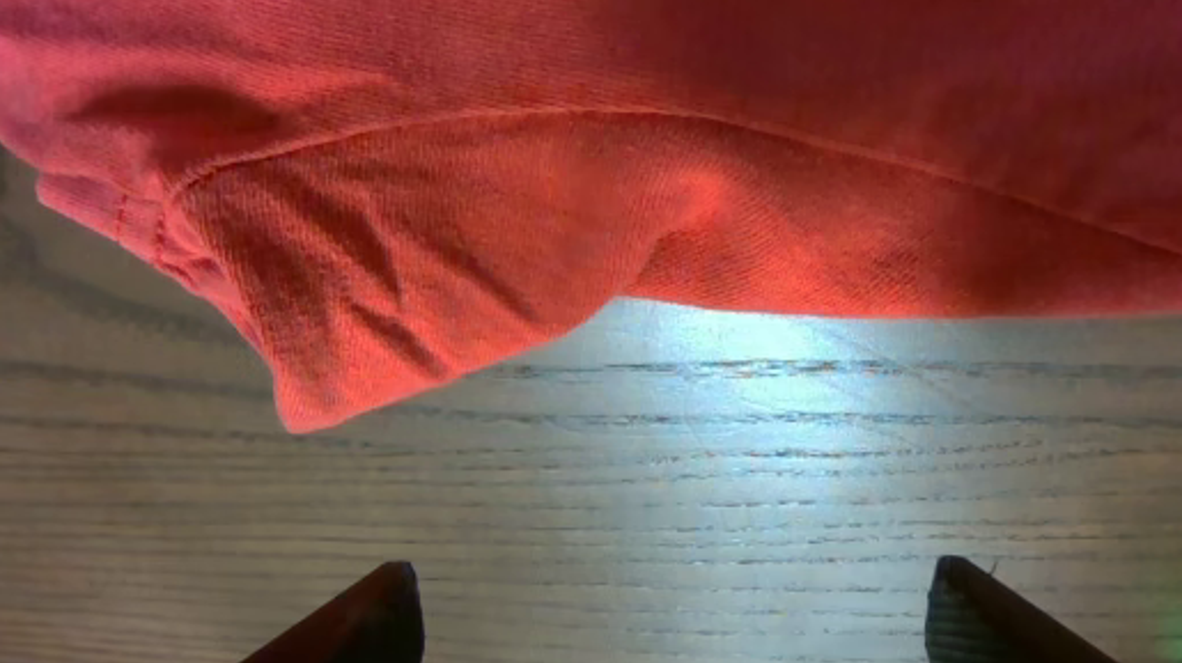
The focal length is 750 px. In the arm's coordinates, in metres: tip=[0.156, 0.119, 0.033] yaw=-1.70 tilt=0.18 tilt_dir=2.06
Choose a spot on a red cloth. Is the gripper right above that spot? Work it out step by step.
Red cloth: at (430, 141)
Spot straight below the gripper: (710, 400)
Gap right in the image ≈ -0.041 m
Gap up in the image ≈ 0.049 m
Image right, in the arm's axes = (cos(yaw), sin(yaw)) = (cos(-1.70), sin(-1.70)) = (-0.129, -0.992)
Image up, in the arm's axes = (-sin(yaw), cos(yaw)) = (0.992, -0.129)
Move = gap right × image right + gap up × image up = -0.041 × (-0.129, -0.992) + 0.049 × (0.992, -0.129) = (0.054, 0.034) m
New position = tip + move = (0.156, 0.119) + (0.054, 0.034) = (0.210, 0.153) m
Distance to move = √(0.054² + 0.034²) = 0.064 m
Lined up (within 0.02 m)? 0.064 ≥ 0.02, so no
